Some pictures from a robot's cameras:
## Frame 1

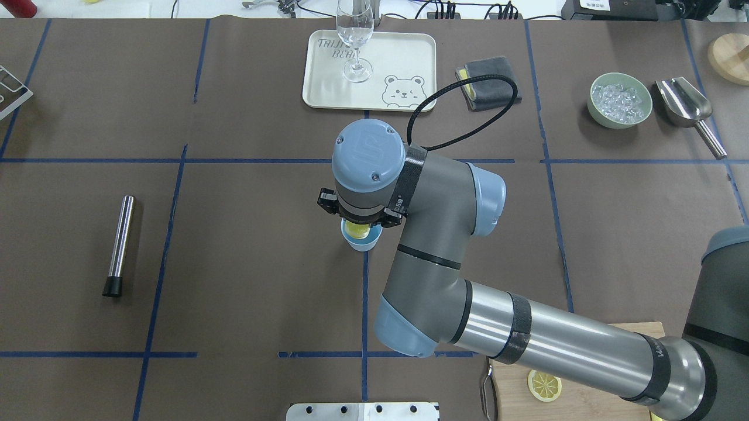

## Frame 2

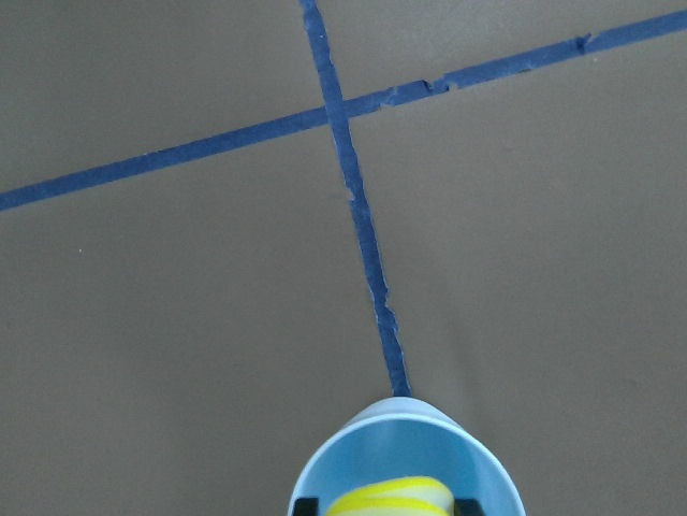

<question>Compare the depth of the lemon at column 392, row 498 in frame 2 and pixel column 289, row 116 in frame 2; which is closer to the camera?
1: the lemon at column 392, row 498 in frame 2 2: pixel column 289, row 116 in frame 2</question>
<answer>1</answer>
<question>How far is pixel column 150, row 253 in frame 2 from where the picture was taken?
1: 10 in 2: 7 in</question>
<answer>1</answer>
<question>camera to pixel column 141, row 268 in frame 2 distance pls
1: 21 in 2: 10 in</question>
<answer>2</answer>
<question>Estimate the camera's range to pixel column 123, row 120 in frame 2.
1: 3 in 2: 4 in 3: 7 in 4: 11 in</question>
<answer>4</answer>
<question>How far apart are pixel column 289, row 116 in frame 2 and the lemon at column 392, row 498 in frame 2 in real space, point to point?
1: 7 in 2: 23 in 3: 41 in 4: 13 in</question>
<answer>1</answer>
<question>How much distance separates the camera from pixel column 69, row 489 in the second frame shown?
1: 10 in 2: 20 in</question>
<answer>1</answer>
